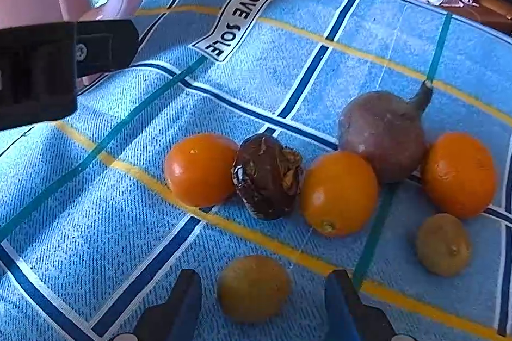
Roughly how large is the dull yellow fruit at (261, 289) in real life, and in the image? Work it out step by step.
True size ≈ 2.7 cm
Edge pixels: (216, 289), (290, 289)
Size in pixels = 290 - 216 = 74 px
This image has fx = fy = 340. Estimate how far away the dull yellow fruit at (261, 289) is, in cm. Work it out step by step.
Depth = focal length * true size / size in pixels = 340 * 2.7 / 74 = 12.4 cm
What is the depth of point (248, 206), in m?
0.143
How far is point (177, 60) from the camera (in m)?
0.227
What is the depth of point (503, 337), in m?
0.113
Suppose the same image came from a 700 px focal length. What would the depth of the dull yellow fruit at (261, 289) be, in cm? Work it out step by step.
Depth = focal length * true size / size in pixels = 700 * 2.7 / 74 = 25.5 cm
